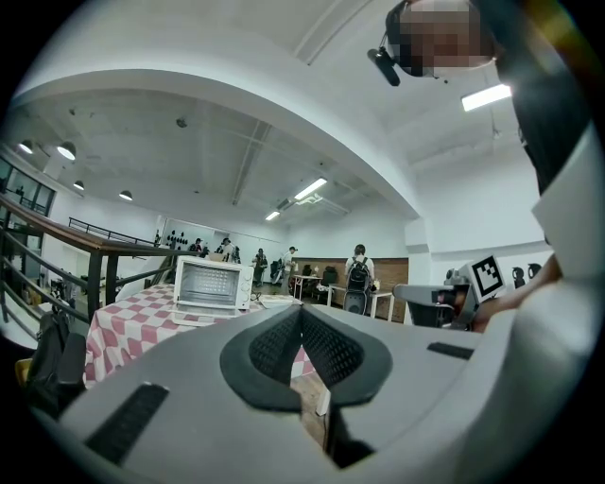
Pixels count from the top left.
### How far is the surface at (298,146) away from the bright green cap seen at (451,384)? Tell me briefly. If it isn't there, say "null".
null

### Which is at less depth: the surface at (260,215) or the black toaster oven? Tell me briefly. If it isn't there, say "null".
null

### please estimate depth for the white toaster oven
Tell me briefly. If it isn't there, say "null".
The camera sees the white toaster oven at a depth of 89 cm.

